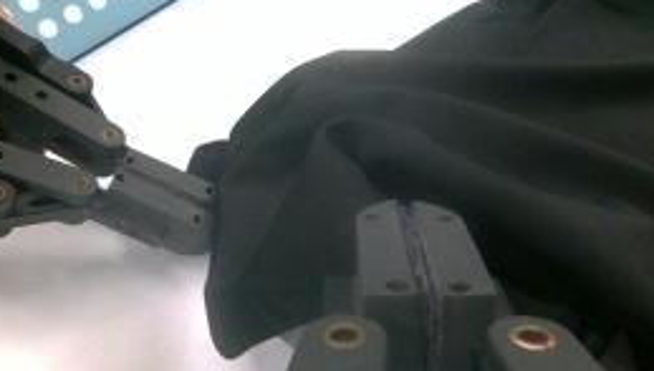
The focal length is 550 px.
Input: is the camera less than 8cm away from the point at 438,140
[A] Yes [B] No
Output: B
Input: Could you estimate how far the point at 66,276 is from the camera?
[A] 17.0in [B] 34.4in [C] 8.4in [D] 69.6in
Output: C
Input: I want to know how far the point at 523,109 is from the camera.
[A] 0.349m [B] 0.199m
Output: B
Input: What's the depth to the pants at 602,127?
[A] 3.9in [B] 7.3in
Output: B
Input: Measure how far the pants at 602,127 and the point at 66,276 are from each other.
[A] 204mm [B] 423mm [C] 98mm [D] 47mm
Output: A
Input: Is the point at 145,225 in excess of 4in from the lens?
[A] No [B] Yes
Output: B
